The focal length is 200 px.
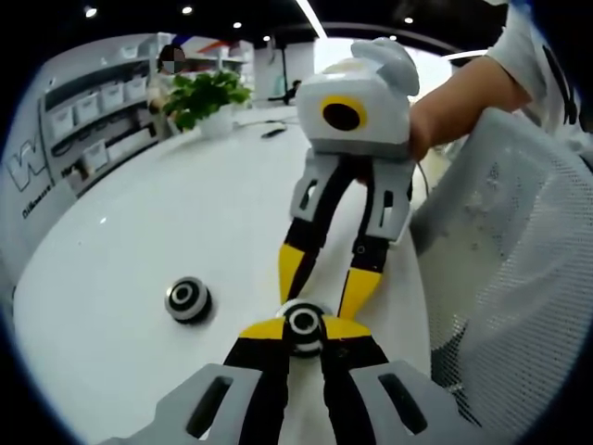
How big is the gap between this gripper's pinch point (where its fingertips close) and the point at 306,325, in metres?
0.006

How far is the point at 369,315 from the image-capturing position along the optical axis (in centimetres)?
13.8

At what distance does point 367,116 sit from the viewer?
95 millimetres

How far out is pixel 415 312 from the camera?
133 millimetres

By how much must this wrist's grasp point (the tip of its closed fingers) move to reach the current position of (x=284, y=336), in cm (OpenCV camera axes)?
(-1.2, -0.1, -2.3)

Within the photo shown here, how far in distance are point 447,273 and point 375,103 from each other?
134.2cm

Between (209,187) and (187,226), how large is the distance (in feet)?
0.360

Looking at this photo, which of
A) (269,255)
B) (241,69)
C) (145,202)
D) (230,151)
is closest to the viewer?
(269,255)

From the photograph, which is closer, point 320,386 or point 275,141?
point 320,386

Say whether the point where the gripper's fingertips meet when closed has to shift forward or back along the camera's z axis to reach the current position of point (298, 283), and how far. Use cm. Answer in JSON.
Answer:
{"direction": "forward", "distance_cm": 3.0}

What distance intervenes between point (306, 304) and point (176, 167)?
516 millimetres

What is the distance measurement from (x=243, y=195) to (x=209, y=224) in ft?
0.250

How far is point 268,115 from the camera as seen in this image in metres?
1.060

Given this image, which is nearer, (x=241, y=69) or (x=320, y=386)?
(x=320, y=386)

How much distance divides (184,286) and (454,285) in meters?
1.377

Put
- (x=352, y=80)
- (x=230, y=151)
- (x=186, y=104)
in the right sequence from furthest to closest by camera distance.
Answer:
1. (x=186, y=104)
2. (x=230, y=151)
3. (x=352, y=80)

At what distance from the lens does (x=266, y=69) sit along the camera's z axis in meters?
3.366

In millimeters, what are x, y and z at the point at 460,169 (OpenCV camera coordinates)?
(184, -67, 163)

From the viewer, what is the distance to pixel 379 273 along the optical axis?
4.48 inches

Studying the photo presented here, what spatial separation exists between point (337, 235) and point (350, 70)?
162mm

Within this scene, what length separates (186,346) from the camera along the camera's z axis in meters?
0.116

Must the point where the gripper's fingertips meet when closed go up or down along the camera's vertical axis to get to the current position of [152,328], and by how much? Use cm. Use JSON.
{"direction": "down", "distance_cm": 3.3}

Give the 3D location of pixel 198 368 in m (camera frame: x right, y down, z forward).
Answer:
(-0.075, 0.104, 0.104)

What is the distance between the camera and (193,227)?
9.18 inches

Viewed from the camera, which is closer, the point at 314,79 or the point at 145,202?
the point at 314,79

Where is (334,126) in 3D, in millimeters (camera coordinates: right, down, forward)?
(21, -63, 109)

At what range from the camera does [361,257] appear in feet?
0.393
